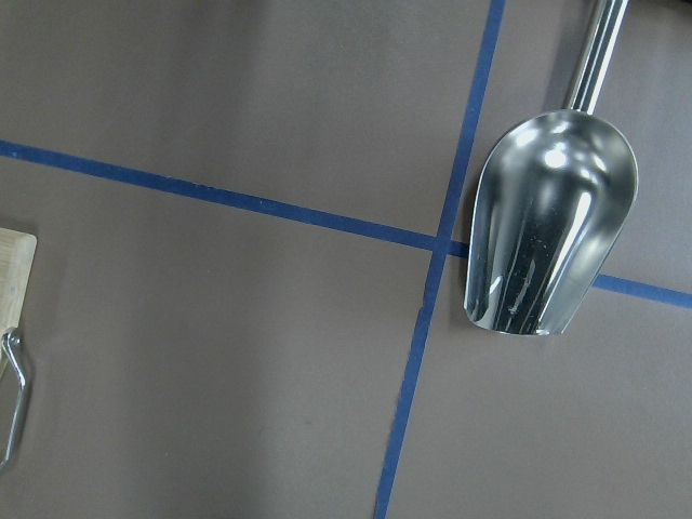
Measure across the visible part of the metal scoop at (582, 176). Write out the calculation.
True size ~ 9.0 cm
Opposite edges: (500, 139), (633, 199)
Size in the image = sqrt((633 - 500)**2 + (199 - 139)**2) = 146 px
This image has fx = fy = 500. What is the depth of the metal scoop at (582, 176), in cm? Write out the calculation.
Distance from the camera = focal length * true size / size in the image = 500 * 9.0 / 146 = 30.8 cm
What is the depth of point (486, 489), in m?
0.352
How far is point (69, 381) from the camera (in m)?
0.333
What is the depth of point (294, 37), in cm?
33.0
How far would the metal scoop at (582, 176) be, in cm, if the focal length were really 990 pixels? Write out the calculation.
Distance from the camera = focal length * true size / size in the image = 990 * 9.0 / 146 = 61.0 cm
